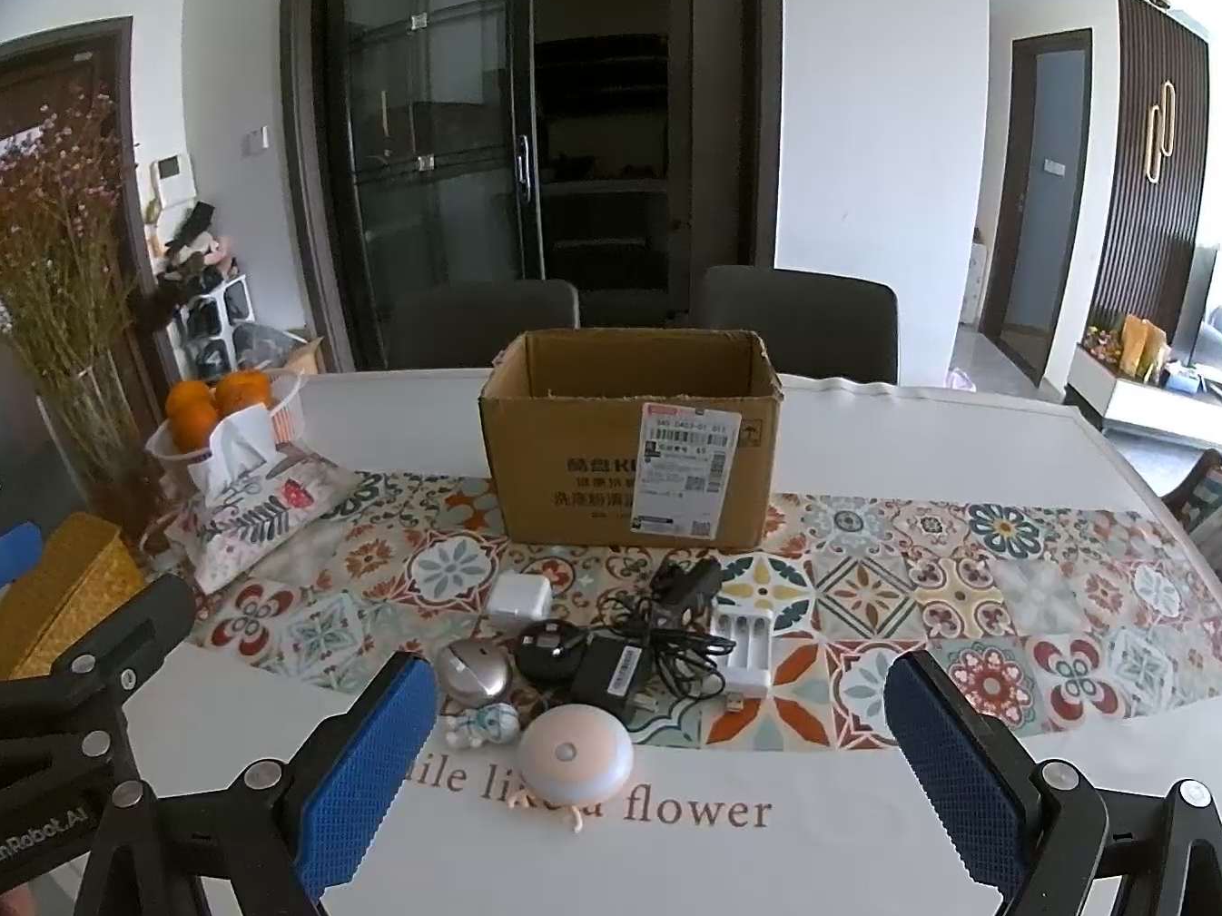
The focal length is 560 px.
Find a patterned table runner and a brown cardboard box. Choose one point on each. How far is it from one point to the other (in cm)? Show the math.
Patterned table runner: at (1062, 616), depth ≈ 41.8 cm
Brown cardboard box: at (563, 424), depth ≈ 42.8 cm
Difference across the image ≈ 48.3 cm
Depth difference = 42.8 - 41.8 = 1.0 cm
Total distance = sqrt(difference across the image^2 + depth difference^2) = sqrt(48.3^2 + 1.0^2) = 48.3 cm
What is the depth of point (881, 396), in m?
0.768
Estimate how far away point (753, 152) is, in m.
1.376
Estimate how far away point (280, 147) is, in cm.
129.5
